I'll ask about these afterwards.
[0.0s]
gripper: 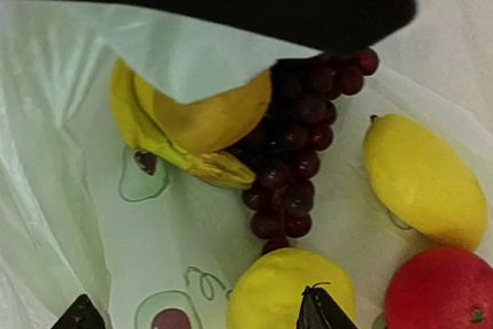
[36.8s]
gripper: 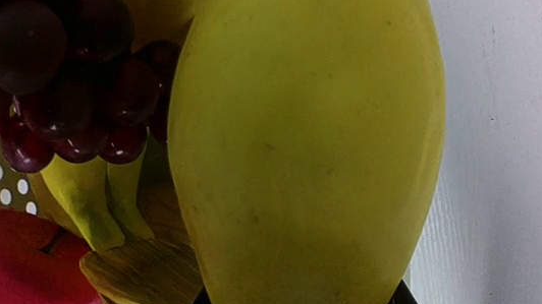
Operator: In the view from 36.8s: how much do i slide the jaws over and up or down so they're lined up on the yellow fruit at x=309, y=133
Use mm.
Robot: 2 millimetres right; 55 millimetres up
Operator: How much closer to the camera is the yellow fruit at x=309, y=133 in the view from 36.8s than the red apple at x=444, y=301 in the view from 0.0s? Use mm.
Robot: 116 millimetres
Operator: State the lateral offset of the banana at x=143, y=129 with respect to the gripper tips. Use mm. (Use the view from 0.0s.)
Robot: 33 millimetres left
